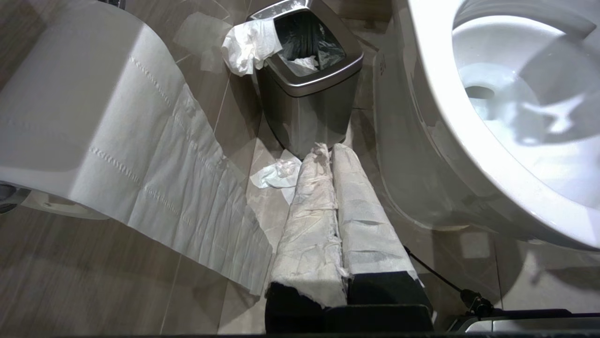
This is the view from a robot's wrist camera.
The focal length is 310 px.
camera to point column 88, row 256 distance pls
1) 25 centimeters
2) 46 centimeters
Answer:
1
Going by depth from the camera, is point column 469, row 34 the nearer one relative to point column 461, row 303?
1) Yes
2) No
Answer:
1
Quick one: depth of point column 255, row 281?
1) 28 centimeters
2) 15 centimeters
3) 53 centimeters
4) 8 centimeters
Answer:
3
Looking at this photo, is point column 186, row 45 or point column 138, row 134 farther from where the picture was taken?
1) point column 186, row 45
2) point column 138, row 134
Answer:
1
Guess how far point column 31, row 165 is from the lens.
1) 17 centimeters
2) 12 centimeters
Answer:
2
Find the distance between point column 186, row 45 and point column 461, row 303.
1) 153 centimeters
2) 72 centimeters
Answer:
2
